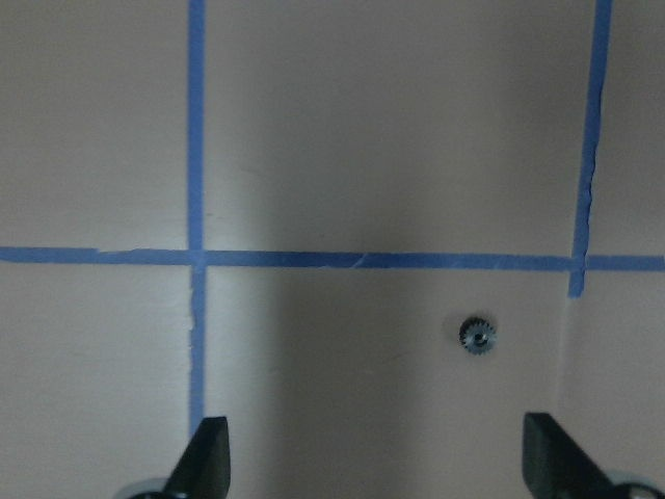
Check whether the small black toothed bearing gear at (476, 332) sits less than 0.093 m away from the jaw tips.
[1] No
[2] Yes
[1]
